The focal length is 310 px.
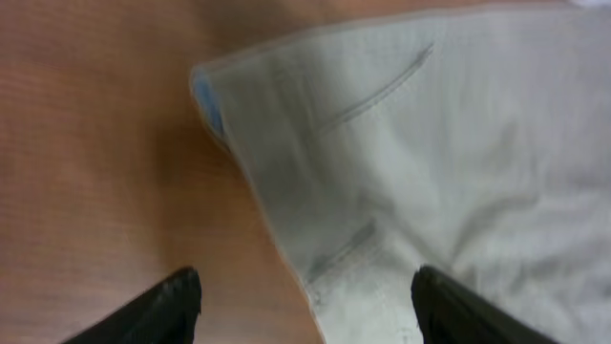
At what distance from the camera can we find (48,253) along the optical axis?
5.69 inches

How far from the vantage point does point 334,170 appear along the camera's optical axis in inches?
7.92

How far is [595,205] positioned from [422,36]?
0.772ft

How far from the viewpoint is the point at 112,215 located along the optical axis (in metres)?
0.155

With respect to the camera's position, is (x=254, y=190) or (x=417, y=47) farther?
(x=417, y=47)

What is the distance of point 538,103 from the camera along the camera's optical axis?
0.920ft

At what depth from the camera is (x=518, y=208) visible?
0.256m

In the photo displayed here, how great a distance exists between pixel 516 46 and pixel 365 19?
0.518ft

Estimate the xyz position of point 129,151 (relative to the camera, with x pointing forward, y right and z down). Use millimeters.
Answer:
(161, -94, -11)

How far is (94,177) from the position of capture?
0.507 ft

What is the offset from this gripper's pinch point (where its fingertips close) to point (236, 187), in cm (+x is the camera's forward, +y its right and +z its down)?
(8.3, -4.0, -2.5)

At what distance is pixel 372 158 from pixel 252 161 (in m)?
0.082

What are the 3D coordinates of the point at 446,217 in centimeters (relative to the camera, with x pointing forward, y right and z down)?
(22.9, 10.2, 3.3)

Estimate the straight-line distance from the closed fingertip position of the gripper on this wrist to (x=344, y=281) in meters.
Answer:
0.108

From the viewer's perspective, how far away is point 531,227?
0.258m

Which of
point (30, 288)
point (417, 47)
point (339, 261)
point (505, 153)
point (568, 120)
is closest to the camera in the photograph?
point (30, 288)

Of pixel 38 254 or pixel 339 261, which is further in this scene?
pixel 339 261

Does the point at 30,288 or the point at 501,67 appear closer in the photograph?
the point at 30,288

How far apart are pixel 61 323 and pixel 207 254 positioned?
7.0 centimetres

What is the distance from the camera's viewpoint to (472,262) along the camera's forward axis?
0.232 meters

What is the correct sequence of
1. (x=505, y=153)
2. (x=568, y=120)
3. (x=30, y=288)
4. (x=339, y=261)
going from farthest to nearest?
(x=568, y=120) > (x=505, y=153) > (x=339, y=261) > (x=30, y=288)

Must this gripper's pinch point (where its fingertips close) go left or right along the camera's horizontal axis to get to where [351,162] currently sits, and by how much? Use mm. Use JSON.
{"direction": "right", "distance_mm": 30}

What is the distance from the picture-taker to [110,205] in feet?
0.510

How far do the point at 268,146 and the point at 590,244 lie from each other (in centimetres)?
31.1

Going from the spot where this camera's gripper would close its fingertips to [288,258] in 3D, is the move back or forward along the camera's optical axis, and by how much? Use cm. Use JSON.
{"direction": "forward", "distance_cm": 8.9}

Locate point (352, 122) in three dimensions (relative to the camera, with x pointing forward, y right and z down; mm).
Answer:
(210, 30, -34)
